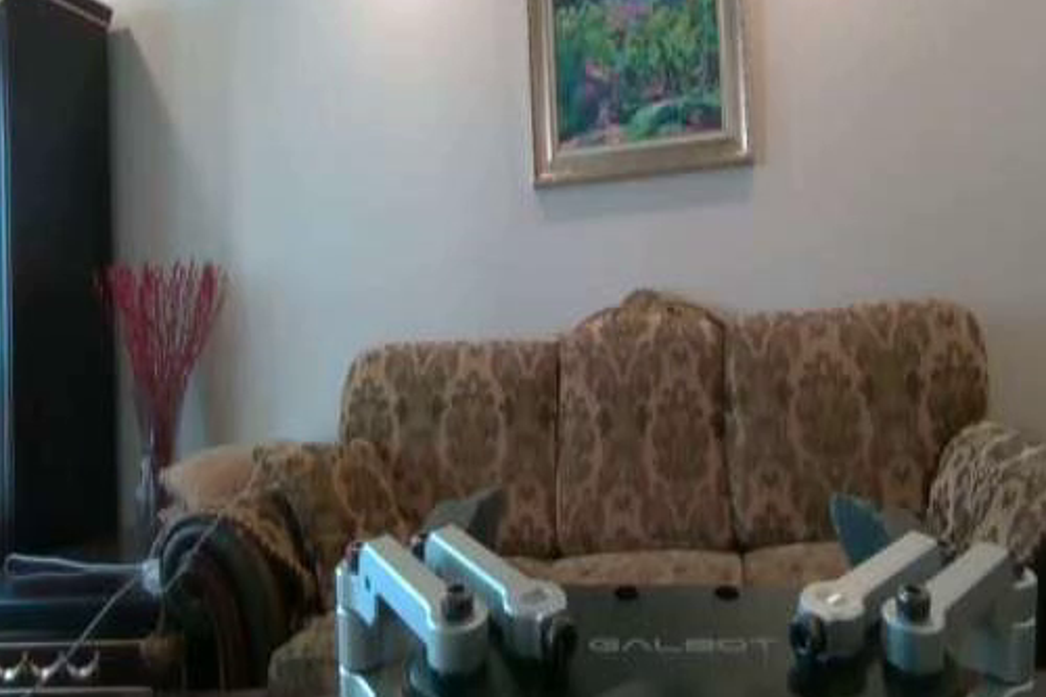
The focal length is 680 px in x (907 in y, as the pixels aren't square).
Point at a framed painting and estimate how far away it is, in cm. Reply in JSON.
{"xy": [637, 53], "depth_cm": 244.5}
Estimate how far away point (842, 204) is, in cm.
232.3
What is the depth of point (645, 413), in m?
2.070
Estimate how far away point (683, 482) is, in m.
1.999
